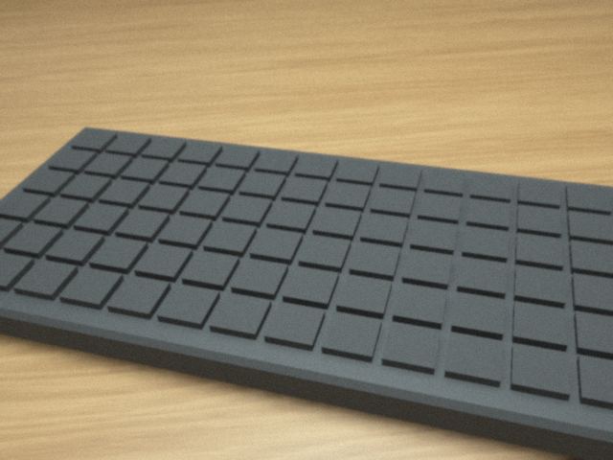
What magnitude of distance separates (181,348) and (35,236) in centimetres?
8.8

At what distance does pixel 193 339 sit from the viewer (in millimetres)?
202

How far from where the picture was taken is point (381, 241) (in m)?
0.235

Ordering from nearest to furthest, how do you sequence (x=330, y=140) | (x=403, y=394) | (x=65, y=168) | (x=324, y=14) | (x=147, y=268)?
(x=403, y=394) → (x=147, y=268) → (x=65, y=168) → (x=330, y=140) → (x=324, y=14)

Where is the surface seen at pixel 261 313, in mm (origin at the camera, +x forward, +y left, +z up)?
(206, 15, -28)

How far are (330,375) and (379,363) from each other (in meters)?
0.016

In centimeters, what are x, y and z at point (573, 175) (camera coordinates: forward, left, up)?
(29.4, -12.6, 2.6)

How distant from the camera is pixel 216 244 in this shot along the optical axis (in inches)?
9.29

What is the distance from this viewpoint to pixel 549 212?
0.244 m

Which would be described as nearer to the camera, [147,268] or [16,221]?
[147,268]

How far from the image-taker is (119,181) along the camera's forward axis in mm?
274

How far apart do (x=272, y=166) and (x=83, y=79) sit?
0.644 feet

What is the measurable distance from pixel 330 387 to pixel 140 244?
9.6 centimetres

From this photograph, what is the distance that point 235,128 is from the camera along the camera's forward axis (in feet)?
1.131

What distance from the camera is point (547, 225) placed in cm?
23.7

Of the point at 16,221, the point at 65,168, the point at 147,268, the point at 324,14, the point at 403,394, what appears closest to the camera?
the point at 403,394

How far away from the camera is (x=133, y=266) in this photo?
232 mm

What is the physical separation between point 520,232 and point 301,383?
4.18 inches

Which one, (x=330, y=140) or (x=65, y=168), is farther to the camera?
(x=330, y=140)

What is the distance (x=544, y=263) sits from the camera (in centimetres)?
22.0

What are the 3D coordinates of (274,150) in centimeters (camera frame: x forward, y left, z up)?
(29.6, 1.5, 3.8)

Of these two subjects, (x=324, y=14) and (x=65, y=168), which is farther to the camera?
(x=324, y=14)

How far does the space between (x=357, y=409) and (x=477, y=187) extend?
11.4 cm
